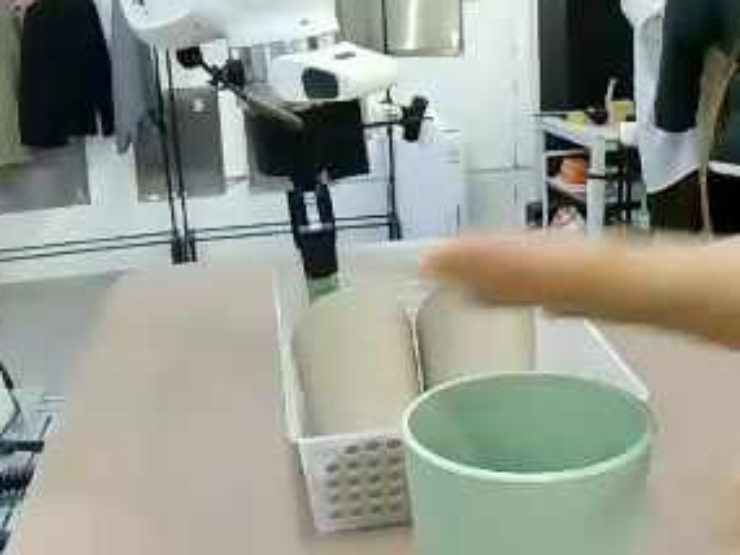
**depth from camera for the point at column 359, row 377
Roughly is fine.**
About 56 cm.

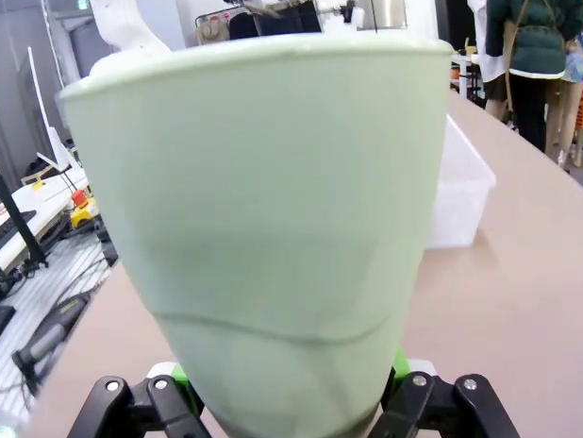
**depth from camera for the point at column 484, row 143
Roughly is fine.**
About 47 cm.

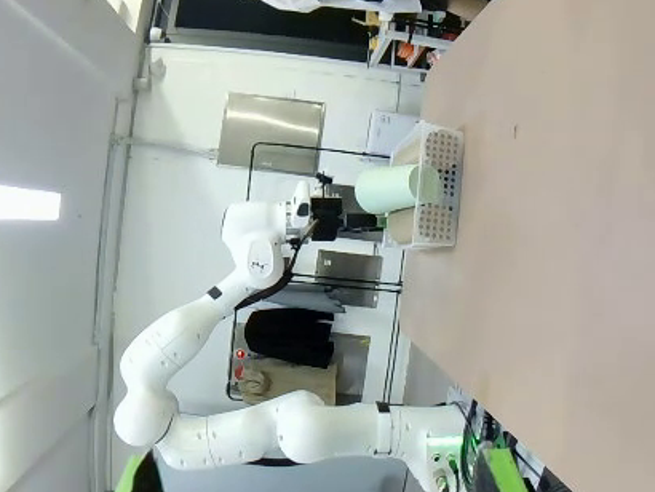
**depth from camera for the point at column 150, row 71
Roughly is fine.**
About 428 cm.

